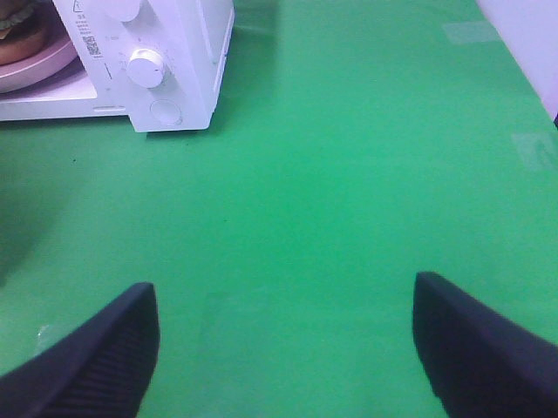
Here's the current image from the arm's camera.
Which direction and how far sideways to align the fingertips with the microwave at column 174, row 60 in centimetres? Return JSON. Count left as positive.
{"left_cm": 10.4}

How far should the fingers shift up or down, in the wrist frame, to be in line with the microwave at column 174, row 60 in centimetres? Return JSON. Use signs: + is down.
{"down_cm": -4.5}

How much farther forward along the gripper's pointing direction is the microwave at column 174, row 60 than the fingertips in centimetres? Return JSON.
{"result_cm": 37.7}

